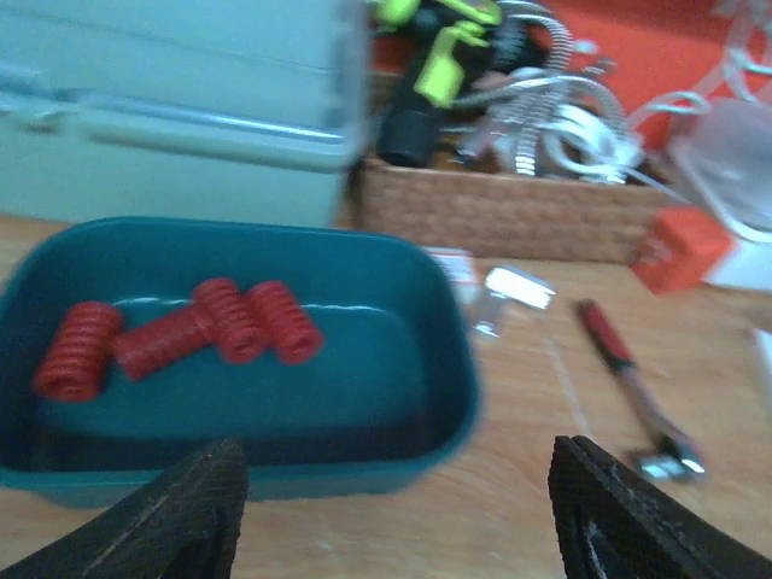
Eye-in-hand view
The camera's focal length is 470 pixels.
Q: Looking at the picture, what's the actual width of the orange block seen at [684, 241]?
(A) 12.8 cm (B) 8.3 cm (C) 5.4 cm
A: B
Q: Which is closer to where the photo was taken from, the large red spring seen at [70, 370] or the orange block seen at [684, 241]?
(A) the orange block (B) the large red spring
A: B
